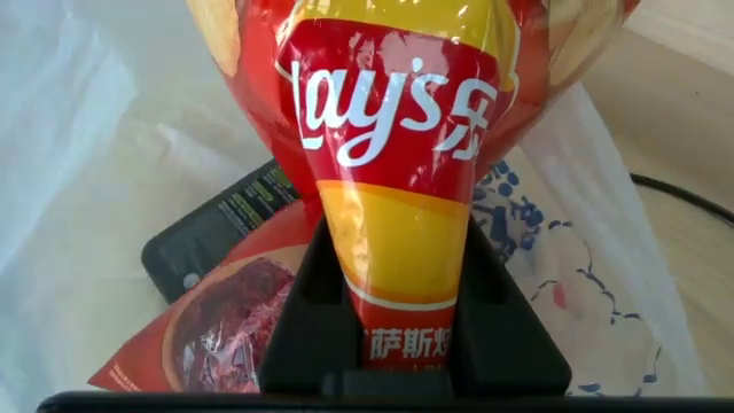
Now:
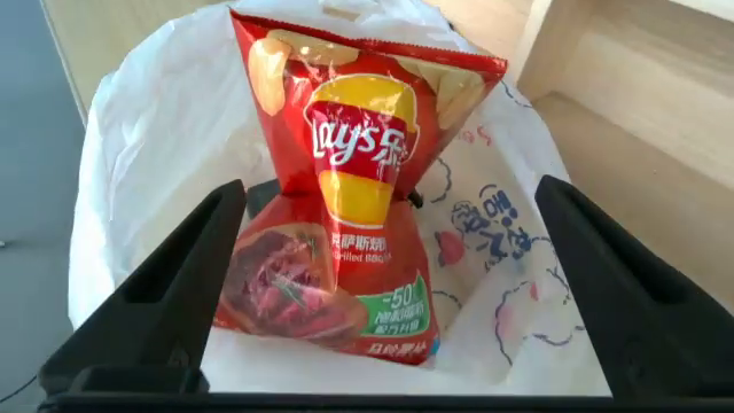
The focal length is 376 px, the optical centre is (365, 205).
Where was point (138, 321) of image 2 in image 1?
on the gripper
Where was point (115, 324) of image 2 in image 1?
on the gripper
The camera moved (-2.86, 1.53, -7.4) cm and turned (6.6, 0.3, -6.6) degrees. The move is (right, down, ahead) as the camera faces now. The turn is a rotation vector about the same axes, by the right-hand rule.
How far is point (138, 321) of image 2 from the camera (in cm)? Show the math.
Same point in image 1: it moves with the camera, so can't triangulate
Depth ≈ 7.0 cm
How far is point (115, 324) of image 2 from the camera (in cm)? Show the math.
Same point in image 1: it moves with the camera, so can't triangulate
Depth ≈ 6.9 cm
